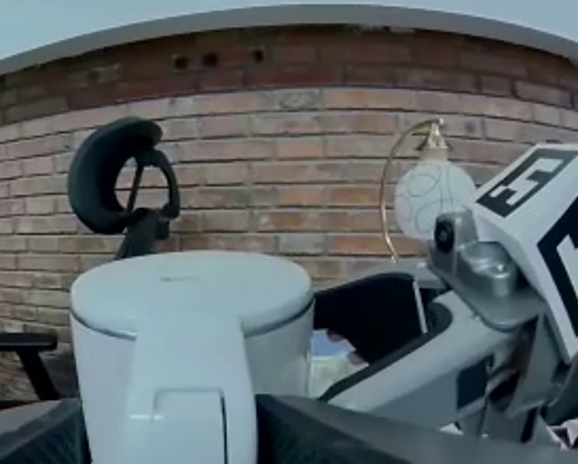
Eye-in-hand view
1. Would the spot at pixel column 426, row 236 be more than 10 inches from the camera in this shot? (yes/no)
yes
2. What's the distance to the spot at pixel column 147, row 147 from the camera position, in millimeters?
about 480 millimeters
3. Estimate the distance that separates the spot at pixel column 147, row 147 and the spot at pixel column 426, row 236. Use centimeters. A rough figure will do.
about 47 centimeters
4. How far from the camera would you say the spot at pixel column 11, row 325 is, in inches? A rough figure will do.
about 30 inches
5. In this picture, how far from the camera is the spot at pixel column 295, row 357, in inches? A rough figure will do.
about 5 inches
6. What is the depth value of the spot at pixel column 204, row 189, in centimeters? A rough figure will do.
about 79 centimeters
